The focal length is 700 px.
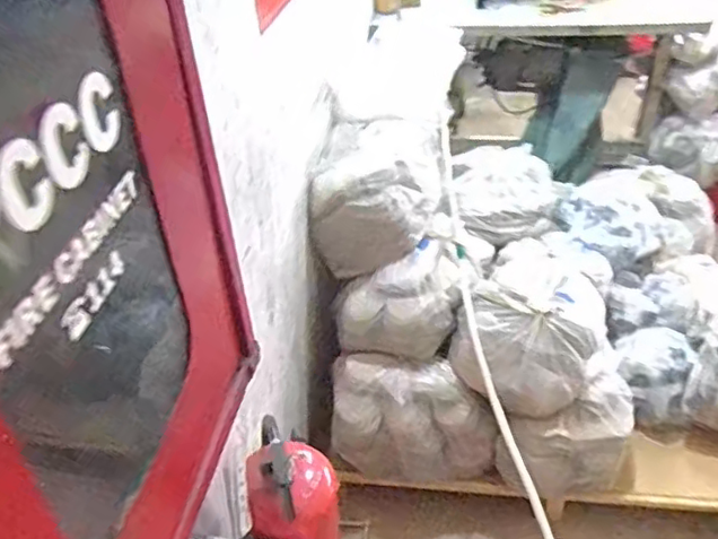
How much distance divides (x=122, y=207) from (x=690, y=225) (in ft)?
7.040

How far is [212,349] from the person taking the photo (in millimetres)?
570

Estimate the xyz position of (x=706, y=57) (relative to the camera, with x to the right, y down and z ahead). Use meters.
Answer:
(1.234, -0.754, 2.515)

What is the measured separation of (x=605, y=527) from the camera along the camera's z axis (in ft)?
5.576

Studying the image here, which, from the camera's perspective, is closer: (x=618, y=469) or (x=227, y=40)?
(x=227, y=40)

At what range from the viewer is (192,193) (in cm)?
52.8

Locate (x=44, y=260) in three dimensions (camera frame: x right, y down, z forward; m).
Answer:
(-0.155, -0.004, 0.345)

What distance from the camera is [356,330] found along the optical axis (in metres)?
1.717

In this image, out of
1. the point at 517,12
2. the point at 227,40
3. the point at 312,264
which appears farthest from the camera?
the point at 517,12

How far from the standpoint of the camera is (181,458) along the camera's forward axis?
51.2 centimetres

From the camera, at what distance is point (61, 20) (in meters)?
0.359

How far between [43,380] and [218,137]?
80.4 cm

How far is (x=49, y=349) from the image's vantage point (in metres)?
0.355

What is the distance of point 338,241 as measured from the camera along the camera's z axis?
178.2 cm

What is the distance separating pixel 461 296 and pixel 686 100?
1.526 metres

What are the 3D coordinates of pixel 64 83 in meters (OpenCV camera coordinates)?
(-0.158, -0.100, 0.377)

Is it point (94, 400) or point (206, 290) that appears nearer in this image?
point (94, 400)

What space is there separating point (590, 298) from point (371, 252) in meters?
0.545

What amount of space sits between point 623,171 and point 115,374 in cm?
214.3

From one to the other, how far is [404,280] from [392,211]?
0.166 metres

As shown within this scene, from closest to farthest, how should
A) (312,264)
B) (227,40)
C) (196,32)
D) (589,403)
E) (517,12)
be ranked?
(196,32) → (227,40) → (589,403) → (312,264) → (517,12)

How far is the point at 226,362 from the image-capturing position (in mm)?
614
